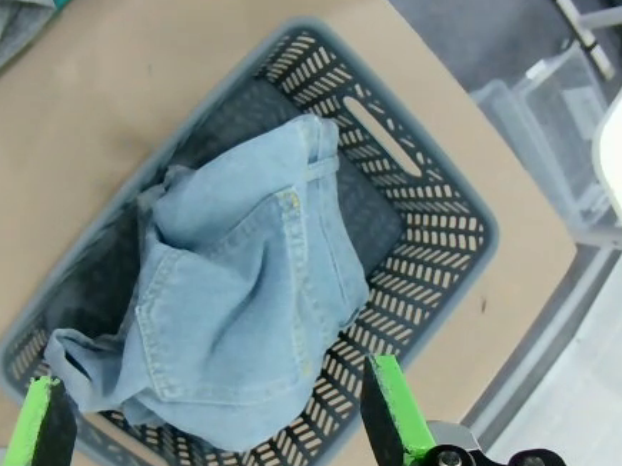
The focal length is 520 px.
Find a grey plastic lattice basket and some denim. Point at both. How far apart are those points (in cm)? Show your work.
Grey plastic lattice basket: pixel (421, 230), depth ≈ 44.4 cm
Denim: pixel (252, 280), depth ≈ 30.8 cm
Difference across the image ≈ 13.4 cm
Depth difference = 44.4 - 30.8 = 13.6 cm
Straight-line distance = sqrt(difference across the image^2 + depth difference^2) = sqrt(13.4^2 + 13.6^2) = 19.1 cm
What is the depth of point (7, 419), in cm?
37.7
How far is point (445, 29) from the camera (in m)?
1.41
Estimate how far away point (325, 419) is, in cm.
36.3
